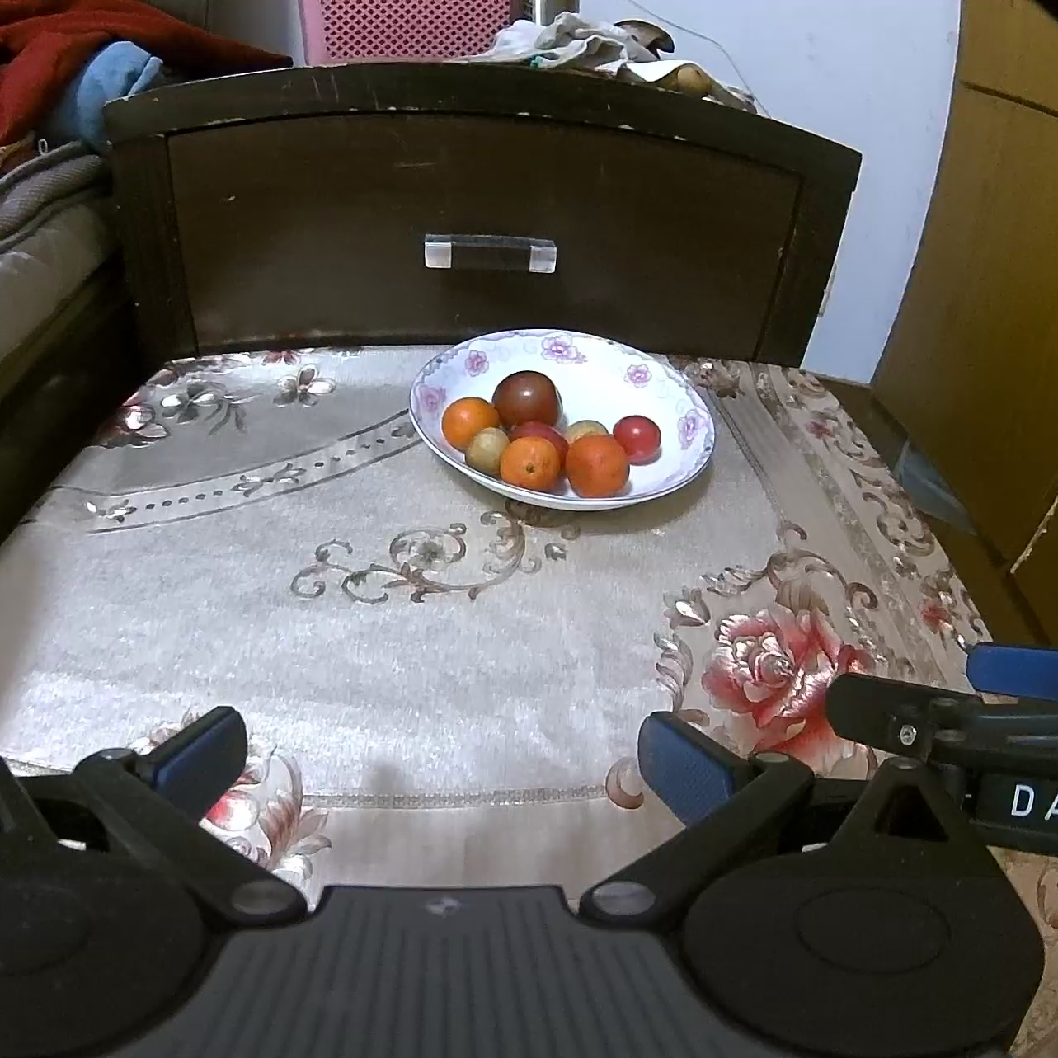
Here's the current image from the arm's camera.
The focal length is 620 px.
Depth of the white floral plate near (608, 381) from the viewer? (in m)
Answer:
0.395 meters
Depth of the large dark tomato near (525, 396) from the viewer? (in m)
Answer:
0.338 meters
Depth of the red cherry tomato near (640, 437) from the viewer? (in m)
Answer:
0.335 meters
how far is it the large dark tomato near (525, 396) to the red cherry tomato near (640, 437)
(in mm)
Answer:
70 millimeters
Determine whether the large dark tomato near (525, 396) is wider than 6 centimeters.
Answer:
no
